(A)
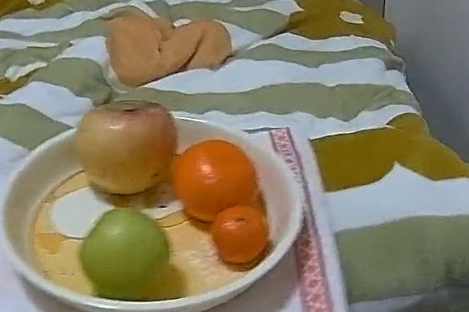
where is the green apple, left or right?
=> Left
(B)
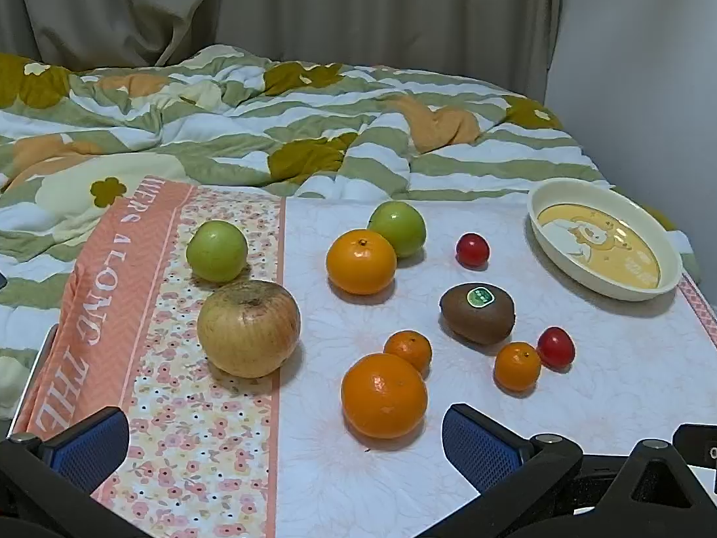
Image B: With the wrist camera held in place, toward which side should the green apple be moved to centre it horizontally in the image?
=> Right
